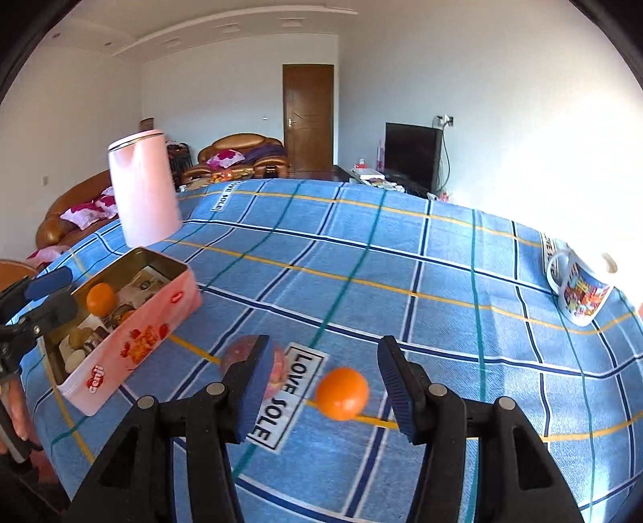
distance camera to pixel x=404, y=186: 172.8 cm
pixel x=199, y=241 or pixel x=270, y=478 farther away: Pixel x=199, y=241
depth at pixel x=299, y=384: 18.1 cm
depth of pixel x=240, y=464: 12.3 cm
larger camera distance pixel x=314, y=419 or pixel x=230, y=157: Pixel x=230, y=157
